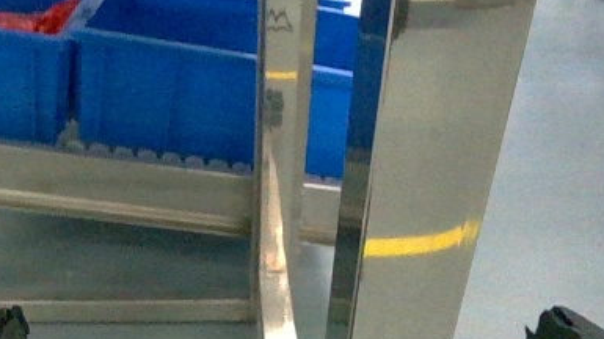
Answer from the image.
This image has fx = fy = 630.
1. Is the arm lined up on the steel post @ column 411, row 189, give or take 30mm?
no
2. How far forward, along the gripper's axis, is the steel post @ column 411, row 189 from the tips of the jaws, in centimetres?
approx. 9.4cm
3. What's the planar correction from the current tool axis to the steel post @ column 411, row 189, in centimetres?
right by 5.0cm, down by 3.0cm
